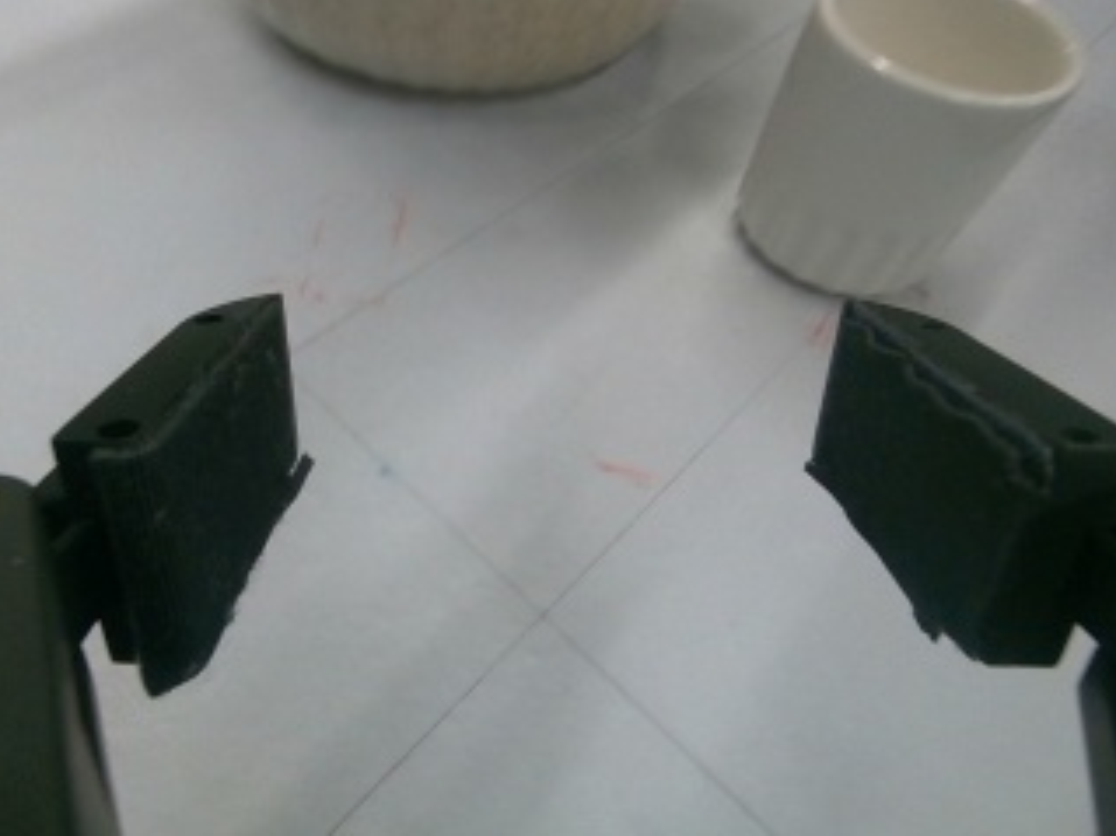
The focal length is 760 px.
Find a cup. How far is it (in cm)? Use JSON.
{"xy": [900, 131], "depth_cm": 17.5}
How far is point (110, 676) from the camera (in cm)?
14.9
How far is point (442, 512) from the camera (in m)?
0.177
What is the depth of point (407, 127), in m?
0.252
